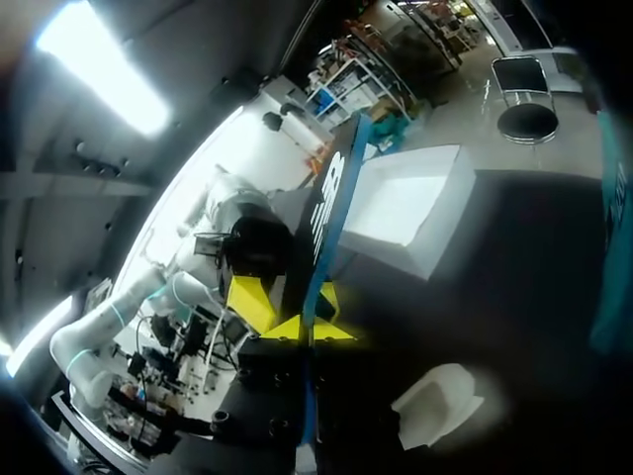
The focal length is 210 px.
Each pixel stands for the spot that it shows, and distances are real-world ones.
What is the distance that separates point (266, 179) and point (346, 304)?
442.5cm

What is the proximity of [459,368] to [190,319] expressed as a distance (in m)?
2.38

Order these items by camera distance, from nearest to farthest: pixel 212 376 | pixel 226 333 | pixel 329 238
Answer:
1. pixel 329 238
2. pixel 226 333
3. pixel 212 376

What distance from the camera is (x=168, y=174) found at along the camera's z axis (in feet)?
11.66

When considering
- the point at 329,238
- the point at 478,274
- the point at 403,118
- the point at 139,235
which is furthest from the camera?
the point at 139,235

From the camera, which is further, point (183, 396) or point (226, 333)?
point (183, 396)

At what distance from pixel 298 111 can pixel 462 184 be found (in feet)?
16.11

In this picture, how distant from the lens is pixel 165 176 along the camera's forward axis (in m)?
3.53

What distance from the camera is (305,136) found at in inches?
180.04

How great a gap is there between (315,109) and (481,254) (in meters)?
5.03

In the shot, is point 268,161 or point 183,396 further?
point 268,161

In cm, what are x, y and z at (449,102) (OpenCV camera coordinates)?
(211.9, -208.7, 212.3)

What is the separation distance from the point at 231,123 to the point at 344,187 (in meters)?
5.00

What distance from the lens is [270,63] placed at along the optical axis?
11.414ft

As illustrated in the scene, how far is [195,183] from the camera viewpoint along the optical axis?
3.86m

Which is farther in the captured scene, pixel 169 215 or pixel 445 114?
pixel 169 215

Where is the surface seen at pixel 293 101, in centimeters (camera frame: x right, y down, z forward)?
(-40.2, -330.4, 420.2)

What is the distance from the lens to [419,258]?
0.32 metres

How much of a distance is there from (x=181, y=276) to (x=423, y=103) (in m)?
3.62

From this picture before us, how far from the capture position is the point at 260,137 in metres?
4.27

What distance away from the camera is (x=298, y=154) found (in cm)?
465.1

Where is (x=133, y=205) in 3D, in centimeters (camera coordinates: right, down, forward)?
(-383.9, -74.7, 328.0)

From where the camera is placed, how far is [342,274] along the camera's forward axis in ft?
1.82
